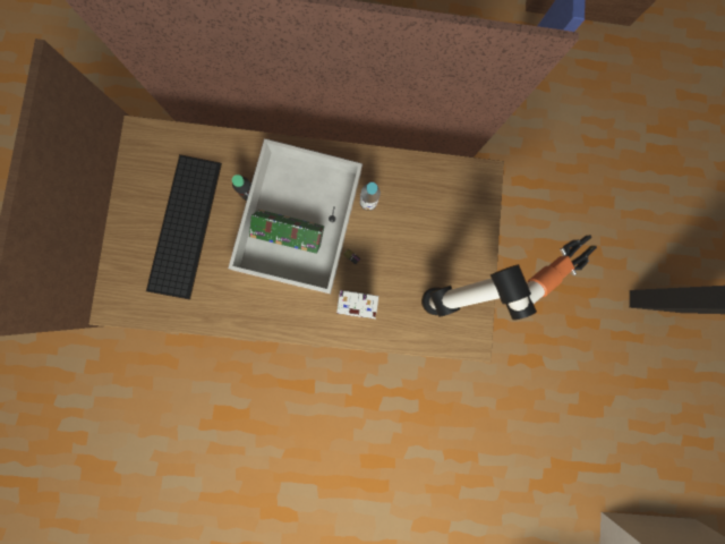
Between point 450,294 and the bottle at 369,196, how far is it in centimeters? 35.5 centimetres
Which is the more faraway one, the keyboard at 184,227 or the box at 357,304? the keyboard
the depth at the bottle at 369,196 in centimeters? 104.6 centimetres
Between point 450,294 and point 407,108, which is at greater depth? point 407,108
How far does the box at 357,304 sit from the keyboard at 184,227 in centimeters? 59.3 centimetres
